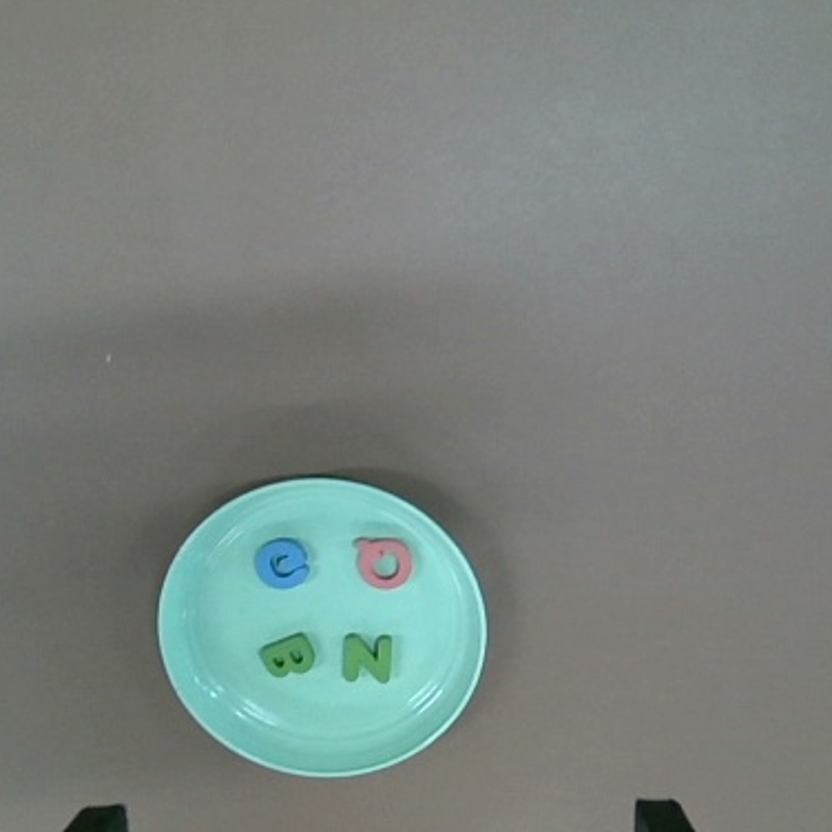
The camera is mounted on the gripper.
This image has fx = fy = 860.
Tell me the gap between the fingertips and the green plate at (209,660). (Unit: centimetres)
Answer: 40.1 cm
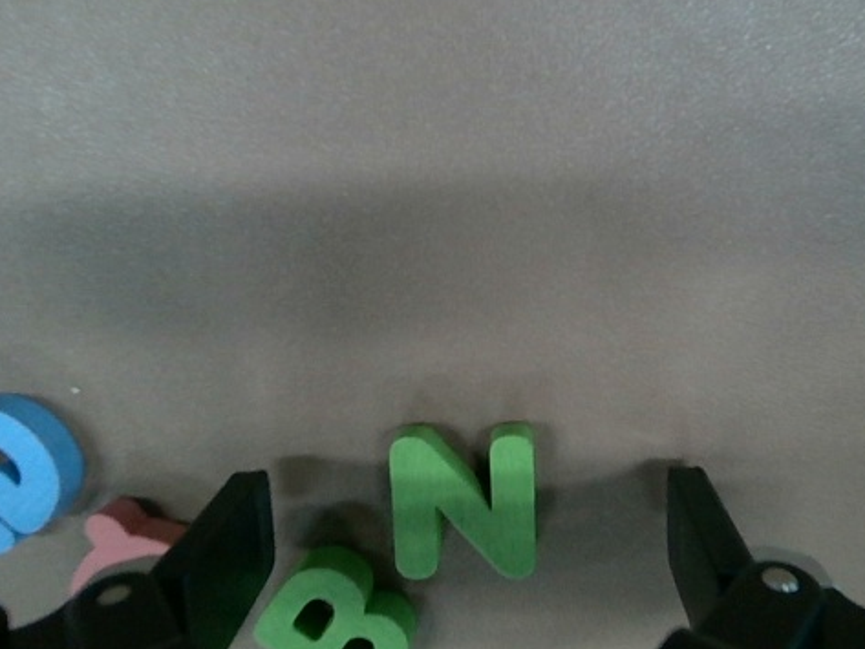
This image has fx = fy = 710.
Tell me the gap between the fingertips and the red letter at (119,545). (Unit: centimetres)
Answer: 7.6 cm
